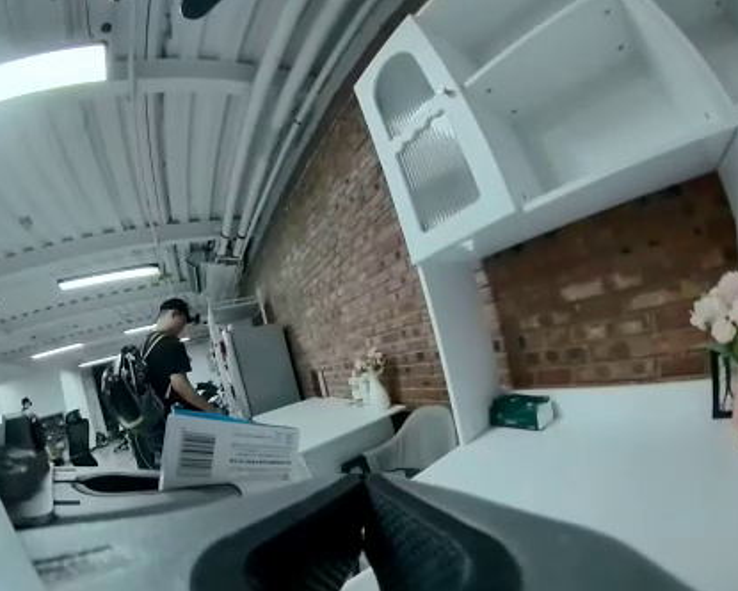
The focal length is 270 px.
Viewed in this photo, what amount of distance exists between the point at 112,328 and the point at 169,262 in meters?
2.181

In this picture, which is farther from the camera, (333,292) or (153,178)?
(153,178)

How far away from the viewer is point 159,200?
2.353 meters

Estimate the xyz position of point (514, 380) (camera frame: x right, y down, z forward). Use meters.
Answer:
(0.505, 0.277, 0.837)

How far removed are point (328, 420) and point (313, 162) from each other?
5.601ft

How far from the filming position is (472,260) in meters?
0.878

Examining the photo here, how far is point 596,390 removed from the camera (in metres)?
0.560

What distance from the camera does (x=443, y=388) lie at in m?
1.116

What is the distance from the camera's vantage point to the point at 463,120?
552mm

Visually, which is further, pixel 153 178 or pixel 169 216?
pixel 169 216

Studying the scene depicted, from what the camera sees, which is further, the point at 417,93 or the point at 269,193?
the point at 269,193

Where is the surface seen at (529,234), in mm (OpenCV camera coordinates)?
(426, -174, 675)

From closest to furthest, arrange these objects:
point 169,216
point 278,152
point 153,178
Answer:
point 278,152, point 153,178, point 169,216

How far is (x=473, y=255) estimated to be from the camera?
2.624ft

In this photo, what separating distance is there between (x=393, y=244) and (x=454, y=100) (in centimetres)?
76.0

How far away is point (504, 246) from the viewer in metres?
0.760

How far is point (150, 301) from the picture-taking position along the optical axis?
4323mm

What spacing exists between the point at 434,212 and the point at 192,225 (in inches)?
129.91

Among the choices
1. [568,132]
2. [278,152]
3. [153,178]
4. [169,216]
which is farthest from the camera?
[169,216]

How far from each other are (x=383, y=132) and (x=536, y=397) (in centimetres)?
87.6

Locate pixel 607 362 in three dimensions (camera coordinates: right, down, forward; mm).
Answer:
(663, 159, 598)

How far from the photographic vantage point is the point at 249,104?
1404mm

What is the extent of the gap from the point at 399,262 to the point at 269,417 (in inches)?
58.95
